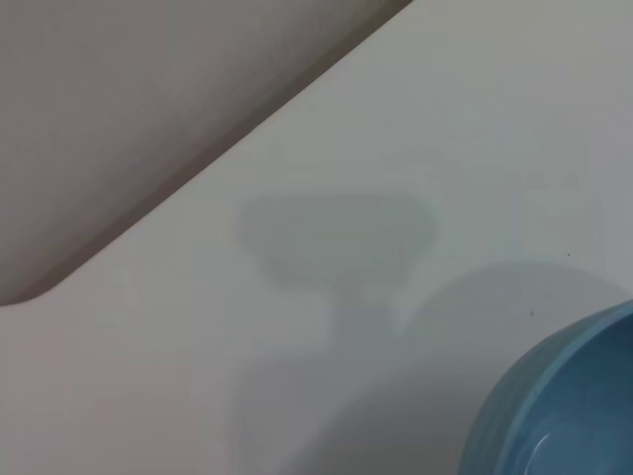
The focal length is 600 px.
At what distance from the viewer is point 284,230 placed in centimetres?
33.2

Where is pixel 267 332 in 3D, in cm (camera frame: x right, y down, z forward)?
(-2.2, 4.8, 31.2)

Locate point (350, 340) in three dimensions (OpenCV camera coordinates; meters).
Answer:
(0.021, 0.051, 0.304)

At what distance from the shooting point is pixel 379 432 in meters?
0.286

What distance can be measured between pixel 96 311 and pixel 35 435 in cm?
6.9

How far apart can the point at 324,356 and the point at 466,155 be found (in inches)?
5.28

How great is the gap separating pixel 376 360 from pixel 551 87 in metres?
0.182

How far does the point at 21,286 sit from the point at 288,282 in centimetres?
18.0

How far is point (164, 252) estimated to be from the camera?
0.338 metres

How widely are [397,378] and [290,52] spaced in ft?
0.719

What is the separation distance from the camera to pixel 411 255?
0.315m

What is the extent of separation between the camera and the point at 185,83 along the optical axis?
345 millimetres

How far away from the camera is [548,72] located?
34.3 cm

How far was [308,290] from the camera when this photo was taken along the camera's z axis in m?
0.317

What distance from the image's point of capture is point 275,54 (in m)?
0.382

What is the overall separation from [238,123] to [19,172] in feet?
0.479

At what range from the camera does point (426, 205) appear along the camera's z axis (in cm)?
32.4

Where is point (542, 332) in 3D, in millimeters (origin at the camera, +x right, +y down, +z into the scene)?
(112, 44, 292)
